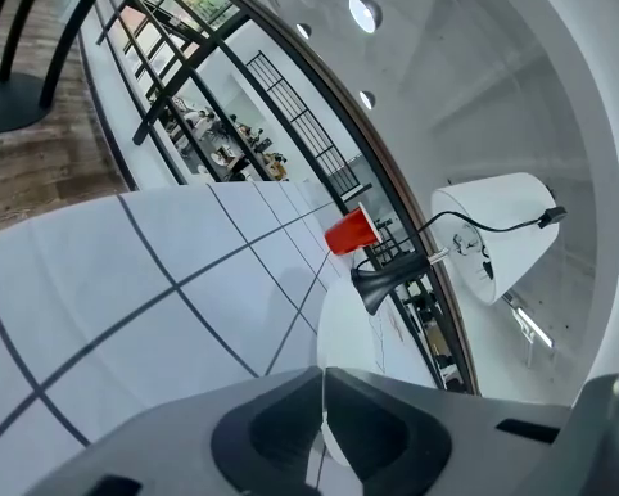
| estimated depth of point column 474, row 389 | 32.8 inches |
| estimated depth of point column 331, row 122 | 201.8 inches |
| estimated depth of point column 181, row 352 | 2.7 inches |
